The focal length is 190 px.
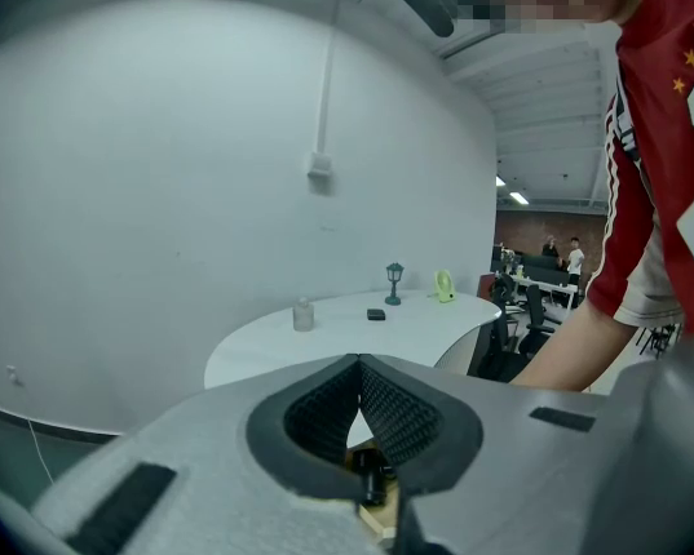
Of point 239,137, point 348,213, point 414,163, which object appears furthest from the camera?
point 414,163

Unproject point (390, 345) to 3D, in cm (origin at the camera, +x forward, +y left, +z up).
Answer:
(55.6, -12.8, -20.2)

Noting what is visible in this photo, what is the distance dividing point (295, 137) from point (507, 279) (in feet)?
5.191

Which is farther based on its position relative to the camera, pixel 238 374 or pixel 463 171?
pixel 463 171

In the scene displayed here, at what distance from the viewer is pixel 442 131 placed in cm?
109.0

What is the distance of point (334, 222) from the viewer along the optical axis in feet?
2.824

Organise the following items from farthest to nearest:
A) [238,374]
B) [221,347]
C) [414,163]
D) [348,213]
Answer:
[414,163] → [348,213] → [221,347] → [238,374]

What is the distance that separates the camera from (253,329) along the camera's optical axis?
0.610 meters

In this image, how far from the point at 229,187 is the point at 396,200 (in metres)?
0.821

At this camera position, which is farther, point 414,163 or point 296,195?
point 414,163

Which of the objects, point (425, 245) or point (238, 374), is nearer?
point (238, 374)

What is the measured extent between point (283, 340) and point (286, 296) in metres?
0.293

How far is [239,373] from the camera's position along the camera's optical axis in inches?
16.06

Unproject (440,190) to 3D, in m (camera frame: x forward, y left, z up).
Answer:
(1.188, -0.648, 0.603)

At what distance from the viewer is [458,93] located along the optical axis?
1.104 metres

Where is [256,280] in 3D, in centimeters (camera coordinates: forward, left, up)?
(74.9, 36.3, -1.7)

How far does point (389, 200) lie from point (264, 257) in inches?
27.59

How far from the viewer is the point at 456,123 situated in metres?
1.159

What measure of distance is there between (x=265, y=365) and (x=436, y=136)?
5.169 feet

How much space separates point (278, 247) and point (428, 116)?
1.286 m

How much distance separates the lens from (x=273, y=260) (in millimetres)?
765

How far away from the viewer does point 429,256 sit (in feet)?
4.161

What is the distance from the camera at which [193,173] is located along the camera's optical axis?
21.10 inches
